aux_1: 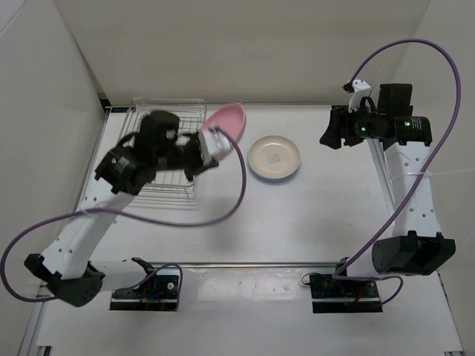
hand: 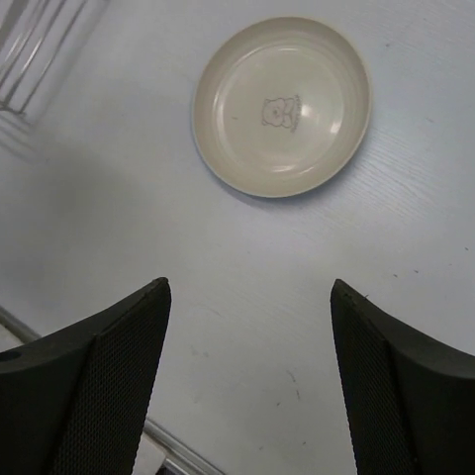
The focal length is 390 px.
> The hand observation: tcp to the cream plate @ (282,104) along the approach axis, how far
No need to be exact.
Looks like 327 mm.
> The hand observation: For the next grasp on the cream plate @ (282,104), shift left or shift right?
For the cream plate @ (282,104), it's right.
